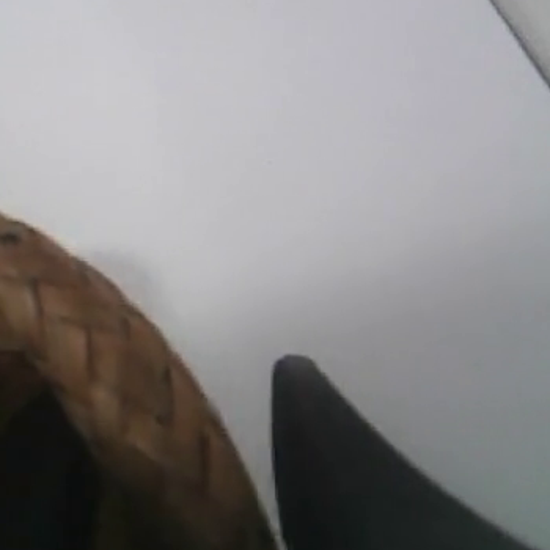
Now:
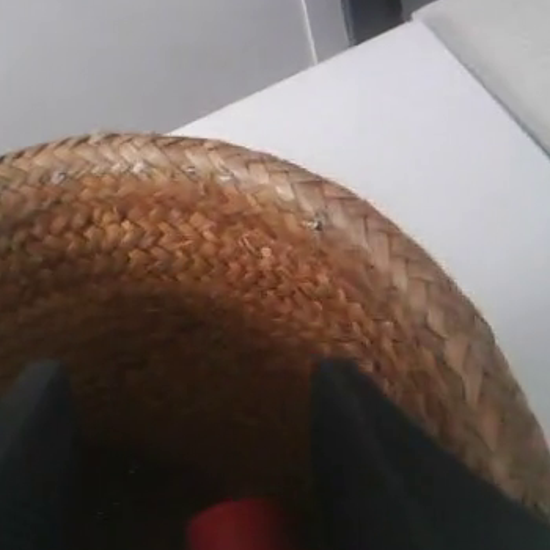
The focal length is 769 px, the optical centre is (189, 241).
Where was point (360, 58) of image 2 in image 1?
out of view
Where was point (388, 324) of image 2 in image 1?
moved
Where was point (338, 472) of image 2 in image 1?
on the gripper
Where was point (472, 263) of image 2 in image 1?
[351, 138]
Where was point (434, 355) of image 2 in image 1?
moved
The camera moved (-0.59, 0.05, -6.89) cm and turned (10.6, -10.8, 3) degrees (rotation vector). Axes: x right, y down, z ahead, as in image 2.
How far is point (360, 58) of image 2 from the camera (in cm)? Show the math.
Same point in image 1: out of view, so can't triangulate
Estimated depth ≈ 58.1 cm
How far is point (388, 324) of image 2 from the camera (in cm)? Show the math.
Same point in image 1: it moved, so can't triangulate
Estimated depth ≈ 20.1 cm
